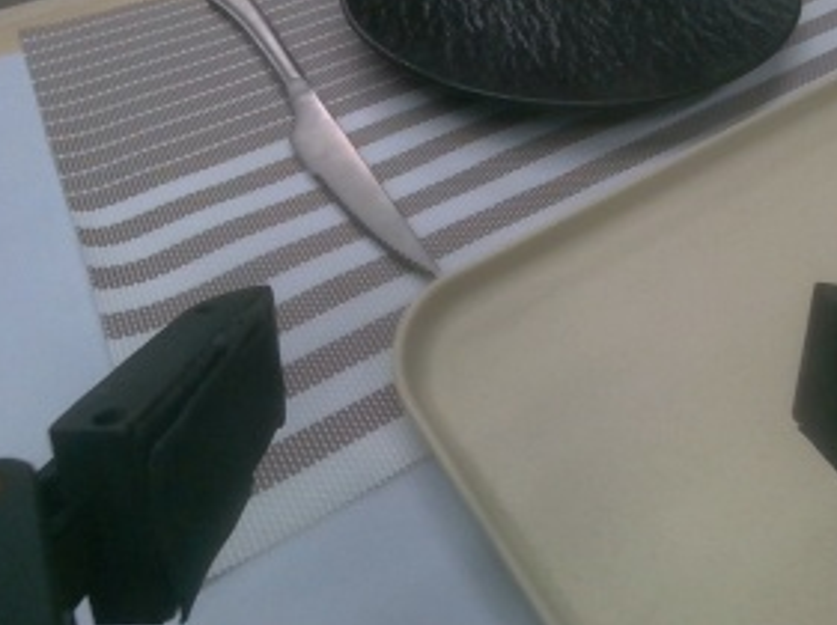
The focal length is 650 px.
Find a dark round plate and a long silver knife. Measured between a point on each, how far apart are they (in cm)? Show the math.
Dark round plate: pixel (549, 13), depth ≈ 30.0 cm
Long silver knife: pixel (326, 150), depth ≈ 25.2 cm
Gap across the image ≈ 11.8 cm
Depth gap = 30.0 − 25.2 = 4.8 cm
Distance = √(gap across the image² + depth gap²) = √(11.8² + 4.8²) = 12.7 cm
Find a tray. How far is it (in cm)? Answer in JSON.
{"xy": [600, 352], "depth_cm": 19.5}
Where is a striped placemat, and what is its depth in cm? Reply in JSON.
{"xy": [207, 218], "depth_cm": 23.4}
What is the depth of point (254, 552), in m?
0.16
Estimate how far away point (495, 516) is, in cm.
16.6
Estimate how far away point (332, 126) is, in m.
0.26
